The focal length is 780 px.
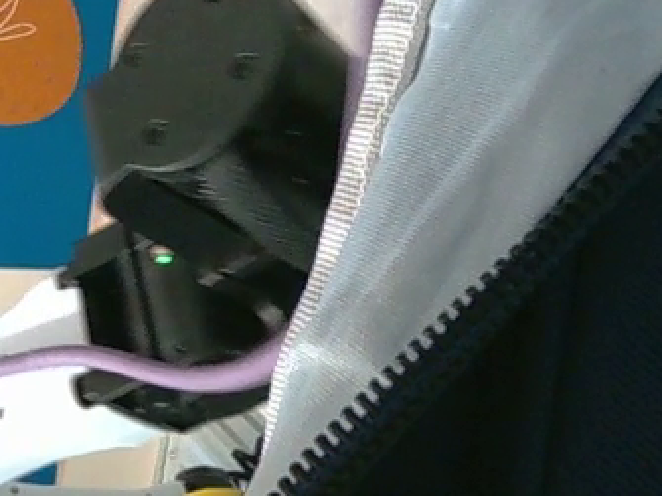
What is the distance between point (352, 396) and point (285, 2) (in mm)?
128

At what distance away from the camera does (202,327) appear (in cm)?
25.2

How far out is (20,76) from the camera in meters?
0.72

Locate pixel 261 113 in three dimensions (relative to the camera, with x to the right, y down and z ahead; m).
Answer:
(-0.016, -0.030, 0.174)

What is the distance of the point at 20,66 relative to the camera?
0.71 m

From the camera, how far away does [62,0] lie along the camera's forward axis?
28.40 inches

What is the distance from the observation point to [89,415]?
26.3 centimetres

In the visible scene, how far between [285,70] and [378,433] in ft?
0.39

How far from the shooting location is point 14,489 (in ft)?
1.42

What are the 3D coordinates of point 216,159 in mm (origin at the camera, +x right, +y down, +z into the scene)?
(-27, -20, 177)

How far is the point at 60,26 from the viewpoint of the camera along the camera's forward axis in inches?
28.59

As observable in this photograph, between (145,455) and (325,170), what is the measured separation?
79.7 cm

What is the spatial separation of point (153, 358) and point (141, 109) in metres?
0.10

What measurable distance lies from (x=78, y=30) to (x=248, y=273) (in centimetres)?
59.3

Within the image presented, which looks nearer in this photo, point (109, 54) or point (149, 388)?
point (149, 388)

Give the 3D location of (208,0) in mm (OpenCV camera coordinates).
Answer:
(-31, -62, 193)

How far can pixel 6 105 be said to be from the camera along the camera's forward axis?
71.7cm

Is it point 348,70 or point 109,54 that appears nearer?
point 348,70

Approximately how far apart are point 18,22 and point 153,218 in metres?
0.59

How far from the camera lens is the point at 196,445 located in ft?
2.61
